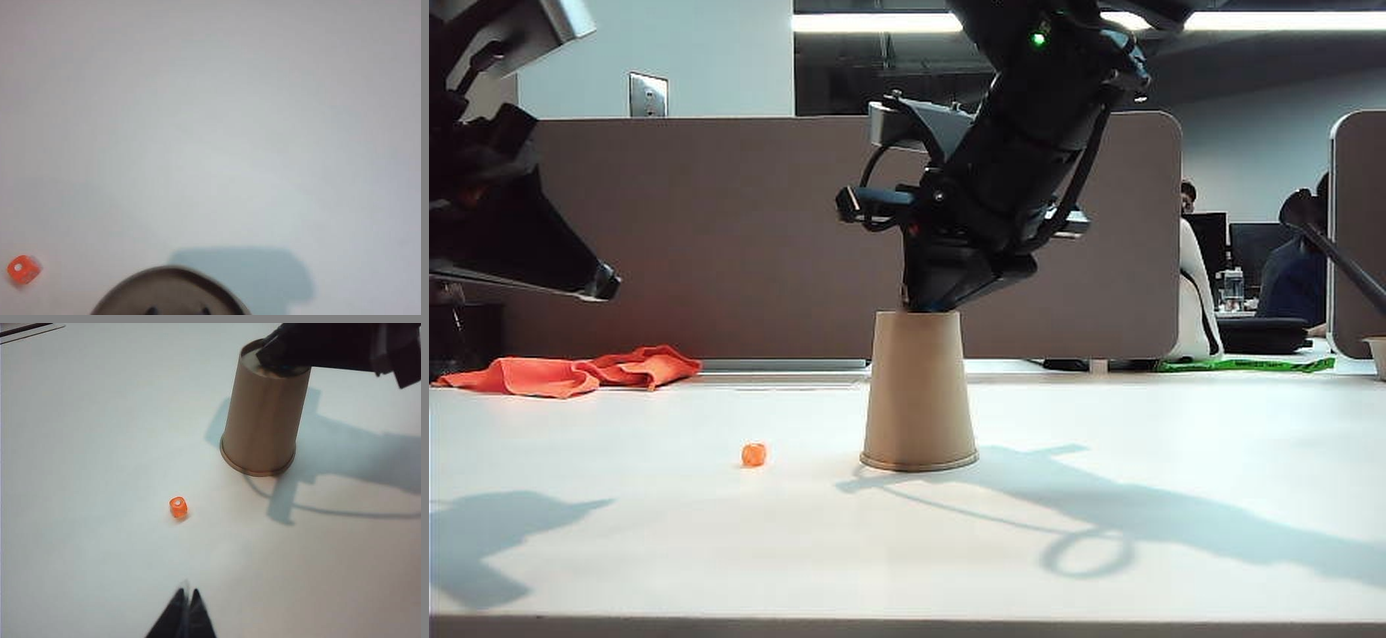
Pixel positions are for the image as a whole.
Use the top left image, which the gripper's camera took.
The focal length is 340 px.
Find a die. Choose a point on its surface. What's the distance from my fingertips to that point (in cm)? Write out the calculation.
Where the fingertips would meet: pixel (177, 308), depth: about 9.6 cm
Die: pixel (23, 271), depth: about 18.7 cm
Forward = object depth - fingertip depth = 18.7 - 9.6 = 9.1 cm
Right of the fingertips: about -9.3 cm
Down from the fingertips: about 1.5 cm
Straight-line distance = sqrt(forward^2 + right^2 + down^2) = sqrt(9.1^2 + (-9.3)^2 + 1.5^2) = 13.1 cm
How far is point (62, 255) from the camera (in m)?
0.20
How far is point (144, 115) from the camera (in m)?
0.24
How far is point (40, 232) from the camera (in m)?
0.21
